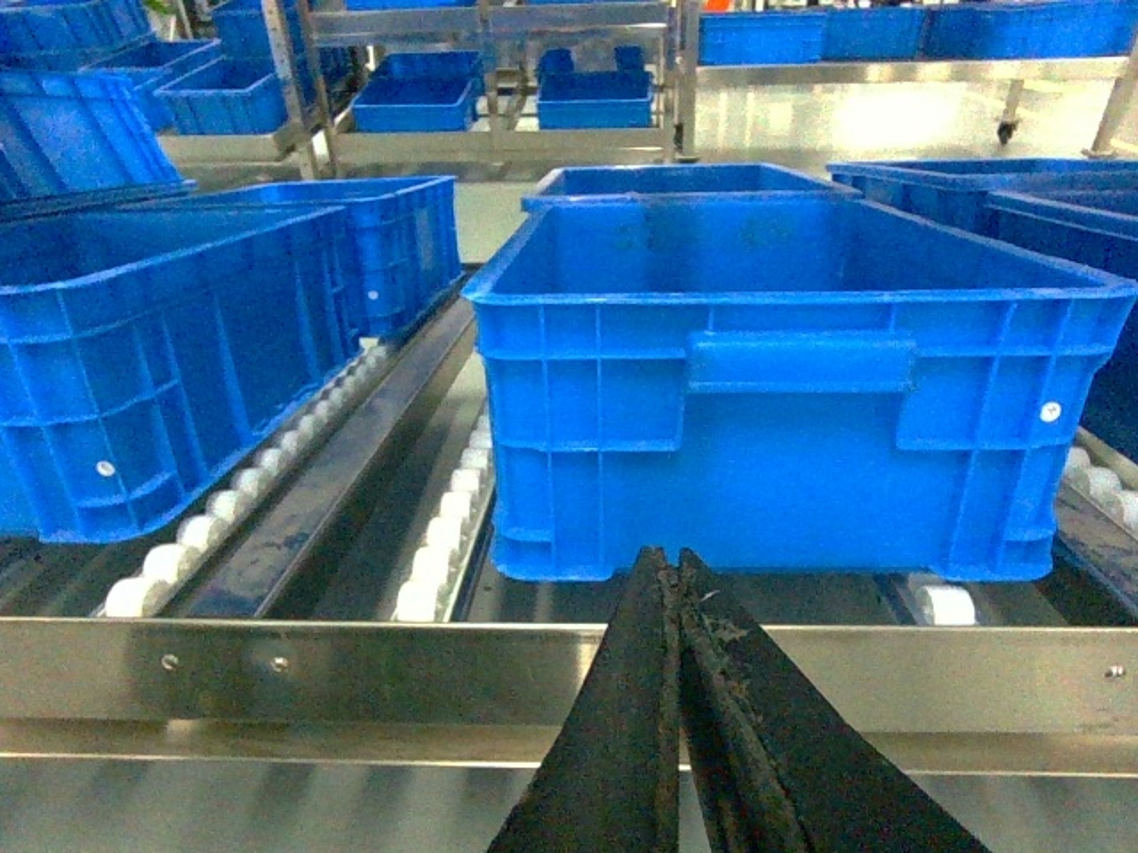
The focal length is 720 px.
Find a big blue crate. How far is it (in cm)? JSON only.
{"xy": [792, 382], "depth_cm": 34.0}
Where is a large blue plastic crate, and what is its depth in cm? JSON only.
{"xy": [943, 191], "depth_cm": 79.6}
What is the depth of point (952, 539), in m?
0.39
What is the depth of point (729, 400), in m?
0.36
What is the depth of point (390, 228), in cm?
85.1
